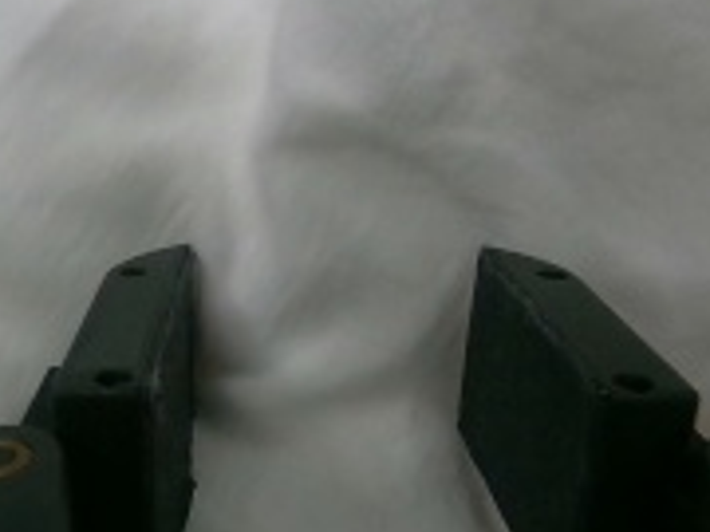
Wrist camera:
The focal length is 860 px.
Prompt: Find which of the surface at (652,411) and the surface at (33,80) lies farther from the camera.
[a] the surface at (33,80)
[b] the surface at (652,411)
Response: [a] the surface at (33,80)

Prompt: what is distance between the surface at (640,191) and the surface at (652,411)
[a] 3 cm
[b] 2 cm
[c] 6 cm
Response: [c] 6 cm

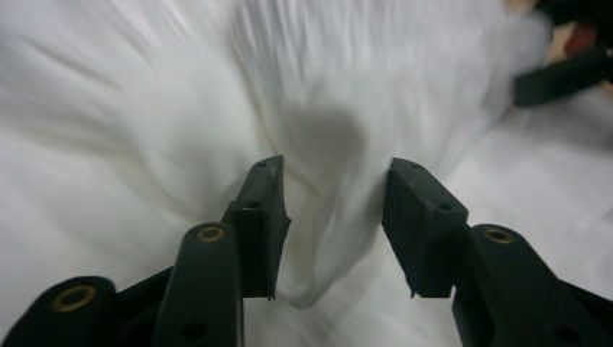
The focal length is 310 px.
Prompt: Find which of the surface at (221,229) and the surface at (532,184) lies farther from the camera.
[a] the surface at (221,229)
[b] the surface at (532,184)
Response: [b] the surface at (532,184)

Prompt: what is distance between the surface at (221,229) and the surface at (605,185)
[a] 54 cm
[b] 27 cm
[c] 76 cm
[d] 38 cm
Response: [b] 27 cm

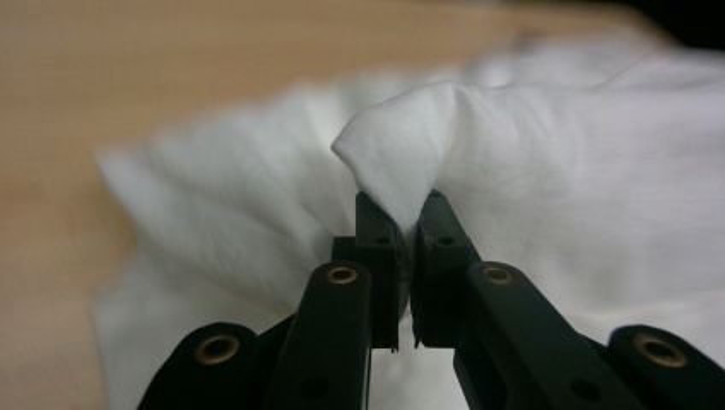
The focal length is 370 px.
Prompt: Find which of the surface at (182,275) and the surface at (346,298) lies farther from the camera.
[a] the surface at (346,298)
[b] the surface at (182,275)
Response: [b] the surface at (182,275)

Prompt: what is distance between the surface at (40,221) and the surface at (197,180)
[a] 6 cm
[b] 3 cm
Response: [a] 6 cm

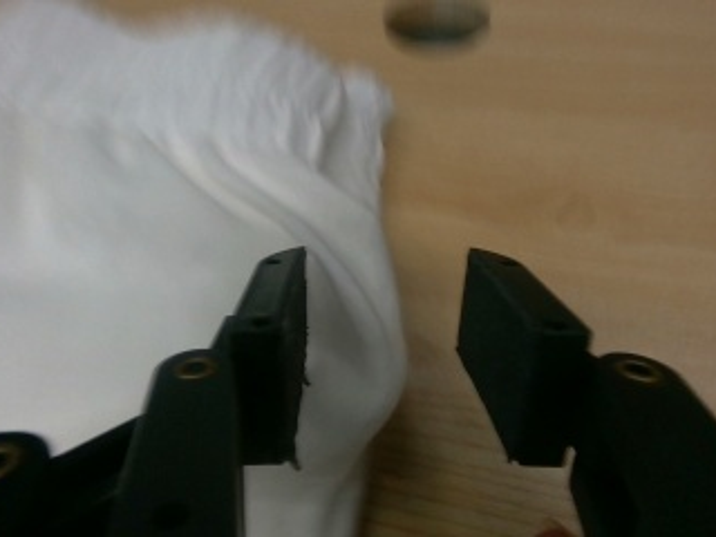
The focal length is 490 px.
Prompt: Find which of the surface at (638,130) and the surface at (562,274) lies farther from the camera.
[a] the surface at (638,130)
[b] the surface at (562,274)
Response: [a] the surface at (638,130)

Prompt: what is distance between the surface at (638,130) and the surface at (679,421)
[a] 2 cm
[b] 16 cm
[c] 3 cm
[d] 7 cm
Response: [b] 16 cm

